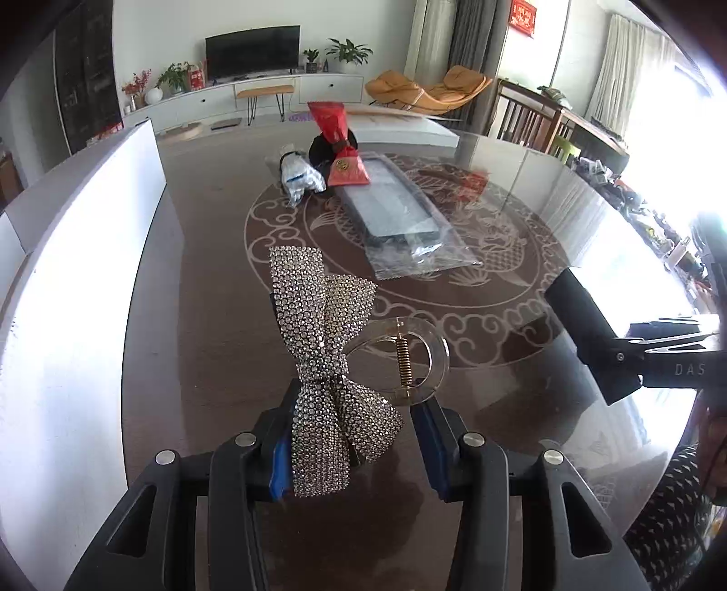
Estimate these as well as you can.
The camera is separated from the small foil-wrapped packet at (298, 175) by 0.249 m.
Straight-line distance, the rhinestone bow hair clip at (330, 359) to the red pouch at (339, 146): 0.268 m.
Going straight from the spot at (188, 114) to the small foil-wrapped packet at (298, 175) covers 2.797 m.
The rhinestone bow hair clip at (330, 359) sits 0.094 m from the camera.
